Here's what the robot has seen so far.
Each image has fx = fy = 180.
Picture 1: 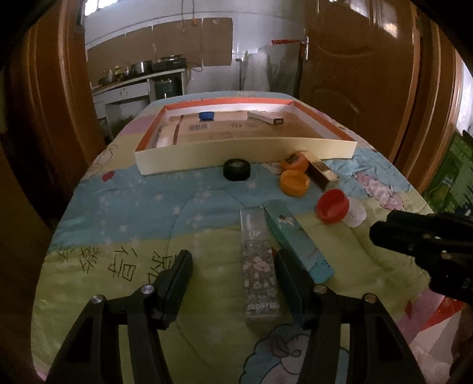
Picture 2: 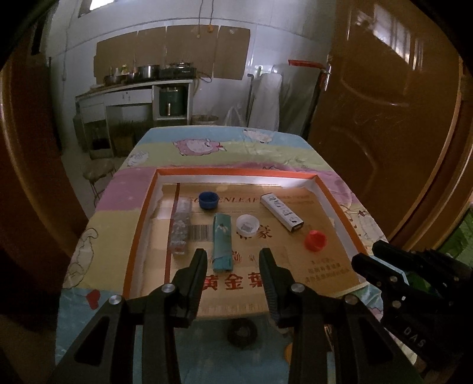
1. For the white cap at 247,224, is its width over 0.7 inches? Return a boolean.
True
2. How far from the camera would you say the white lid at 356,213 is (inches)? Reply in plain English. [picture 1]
Measured from the camera, the white lid at 356,213 is 5.7 inches away.
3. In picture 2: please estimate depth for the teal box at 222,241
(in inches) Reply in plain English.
Along the camera's viewing axis, the teal box at 222,241 is 8.4 inches out.
